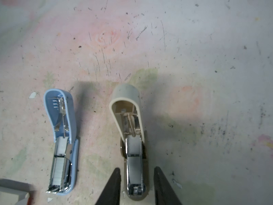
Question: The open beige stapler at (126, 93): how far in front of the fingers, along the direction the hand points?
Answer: Approx. 13 mm.

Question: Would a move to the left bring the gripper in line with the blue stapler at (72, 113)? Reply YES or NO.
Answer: YES

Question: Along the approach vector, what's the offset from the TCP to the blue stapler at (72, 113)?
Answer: Close to 57 mm.

